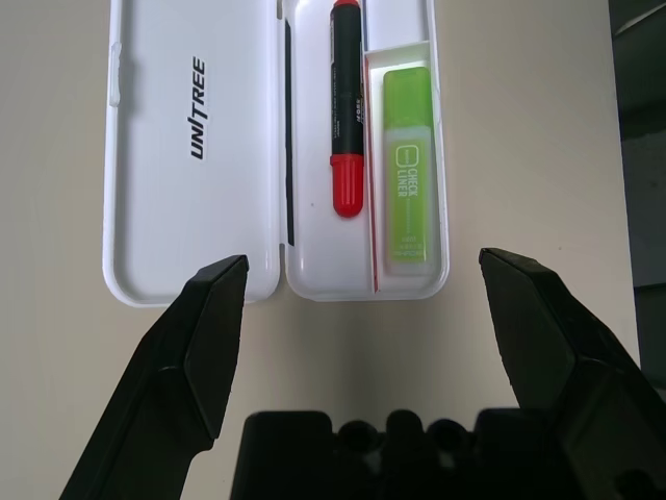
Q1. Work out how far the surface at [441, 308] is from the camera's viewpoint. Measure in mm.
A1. 212 millimeters

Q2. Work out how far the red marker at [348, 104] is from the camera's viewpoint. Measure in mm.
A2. 224 millimeters

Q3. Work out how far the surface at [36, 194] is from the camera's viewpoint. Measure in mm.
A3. 281 millimeters

